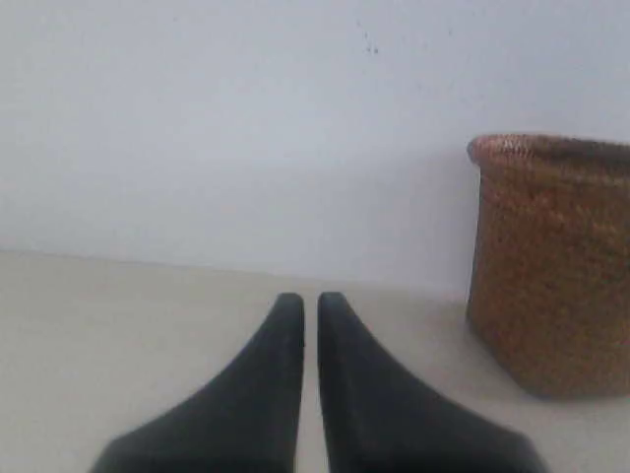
Query: In this picture, how far from the camera is the spot at 136,34?
Result: 59cm.
Query: More than 25cm between the camera and the spot at 511,341?
Result: Yes.
Query: Camera distance of the spot at 587,59?
Result: 58cm.
Query: Which sits further from the lens, the spot at 409,292 or the spot at 86,52?
Result: The spot at 409,292.
Query: Estimate depth: the spot at 86,231.
Result: 69cm.
Query: From where this photo was taken, how far away is the spot at 539,428?
Result: 46cm.
